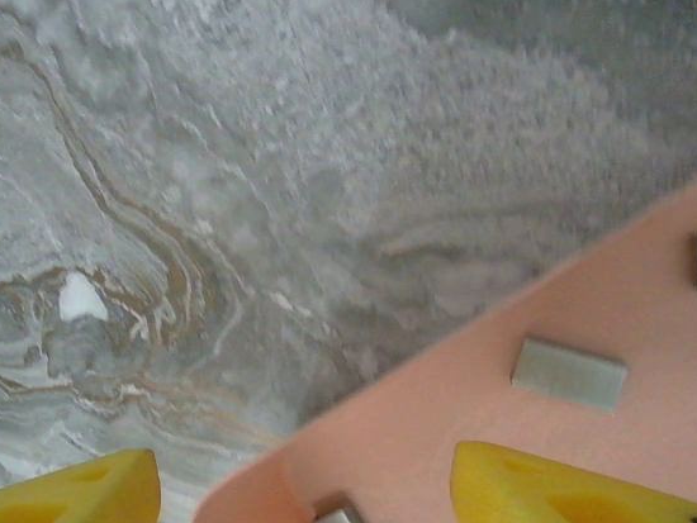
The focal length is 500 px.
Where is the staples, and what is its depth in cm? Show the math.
Position in the image: (567, 370)
Edge pixels: (562, 399), (576, 349)
Size in the image = √((576 − 562)² + (399 − 349)²) = 52 px
Actual size ≈ 1.3 cm
Distance from the camera = focal length × actual size / size in the image = 500 × 1.3 / 52 = 12.5 cm
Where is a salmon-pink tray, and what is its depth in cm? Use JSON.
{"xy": [501, 408], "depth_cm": 12.9}
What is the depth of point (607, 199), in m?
0.118
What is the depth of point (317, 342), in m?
0.147
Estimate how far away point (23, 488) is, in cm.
7.4
